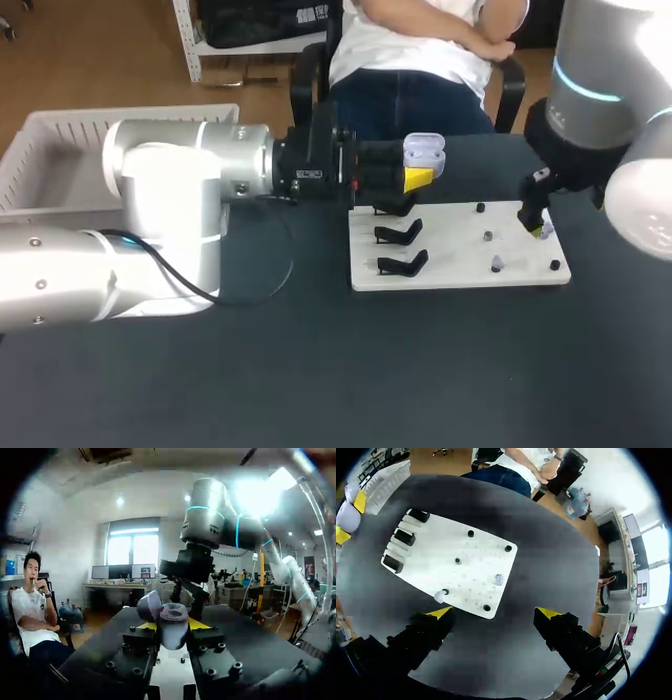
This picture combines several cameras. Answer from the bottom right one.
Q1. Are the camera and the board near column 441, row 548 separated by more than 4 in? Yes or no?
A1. yes

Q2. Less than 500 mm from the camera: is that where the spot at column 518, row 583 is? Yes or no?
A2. yes

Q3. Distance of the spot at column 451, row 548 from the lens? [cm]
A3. approx. 20.0 cm

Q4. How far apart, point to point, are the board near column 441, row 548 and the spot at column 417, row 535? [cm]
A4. approx. 7.3 cm

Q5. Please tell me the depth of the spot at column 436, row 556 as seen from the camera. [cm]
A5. approx. 19.0 cm

